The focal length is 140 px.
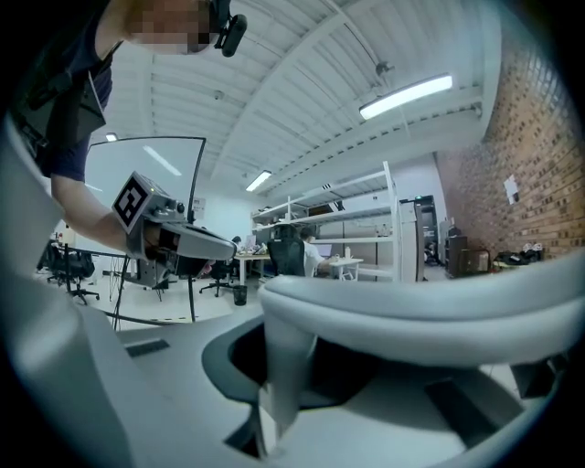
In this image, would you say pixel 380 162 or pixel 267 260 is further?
pixel 267 260

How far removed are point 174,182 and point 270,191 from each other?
13.353ft

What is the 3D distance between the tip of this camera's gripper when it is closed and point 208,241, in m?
0.13

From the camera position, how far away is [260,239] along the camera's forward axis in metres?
3.20

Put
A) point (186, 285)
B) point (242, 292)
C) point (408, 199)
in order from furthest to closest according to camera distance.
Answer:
point (408, 199), point (186, 285), point (242, 292)

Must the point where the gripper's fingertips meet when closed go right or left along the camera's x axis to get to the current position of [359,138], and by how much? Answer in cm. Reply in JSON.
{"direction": "right", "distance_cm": 120.4}

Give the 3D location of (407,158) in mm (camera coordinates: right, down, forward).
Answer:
(2145, -1322, 1914)

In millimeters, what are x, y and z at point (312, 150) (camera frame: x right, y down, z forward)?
(454, -1703, 2672)

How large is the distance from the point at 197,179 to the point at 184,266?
4.06 m

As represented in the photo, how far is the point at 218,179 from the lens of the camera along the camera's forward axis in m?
3.58

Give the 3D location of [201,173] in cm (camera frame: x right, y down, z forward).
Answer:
(-246.9, -158.0, 326.0)

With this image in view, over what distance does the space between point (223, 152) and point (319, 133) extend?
1.86 metres

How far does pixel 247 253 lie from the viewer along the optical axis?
8.096 ft

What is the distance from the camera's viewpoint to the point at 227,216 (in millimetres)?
3721

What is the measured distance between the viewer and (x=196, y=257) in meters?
0.16

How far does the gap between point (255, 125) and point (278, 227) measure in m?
1.90

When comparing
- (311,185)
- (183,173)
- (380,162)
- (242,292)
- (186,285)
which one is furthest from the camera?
(311,185)

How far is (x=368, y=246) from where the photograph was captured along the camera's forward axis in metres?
3.10

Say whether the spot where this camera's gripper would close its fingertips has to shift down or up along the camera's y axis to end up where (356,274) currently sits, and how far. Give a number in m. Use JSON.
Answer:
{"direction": "down", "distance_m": 0.509}

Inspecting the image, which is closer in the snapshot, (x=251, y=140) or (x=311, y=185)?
(x=251, y=140)

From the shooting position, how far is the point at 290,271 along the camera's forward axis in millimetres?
1323

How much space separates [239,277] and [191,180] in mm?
3115

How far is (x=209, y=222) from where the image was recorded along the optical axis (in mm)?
3378

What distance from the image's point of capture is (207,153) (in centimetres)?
258.6

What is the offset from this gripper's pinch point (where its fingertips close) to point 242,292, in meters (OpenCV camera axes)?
(-0.720, 0.896, 1.804)

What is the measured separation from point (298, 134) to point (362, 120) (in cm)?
113.8
